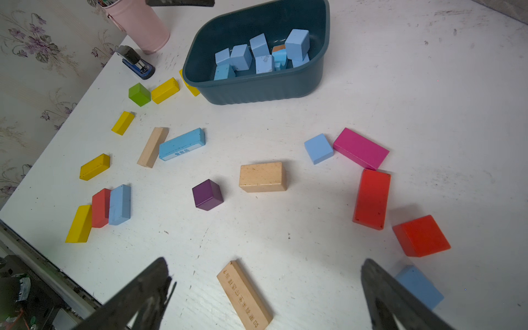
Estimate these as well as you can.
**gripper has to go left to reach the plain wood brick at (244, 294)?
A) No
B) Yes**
B) Yes

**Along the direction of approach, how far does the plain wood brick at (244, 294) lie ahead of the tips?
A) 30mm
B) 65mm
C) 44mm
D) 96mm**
B) 65mm

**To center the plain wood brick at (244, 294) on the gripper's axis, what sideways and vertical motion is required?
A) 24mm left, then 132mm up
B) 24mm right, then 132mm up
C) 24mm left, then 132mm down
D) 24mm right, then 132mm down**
C) 24mm left, then 132mm down

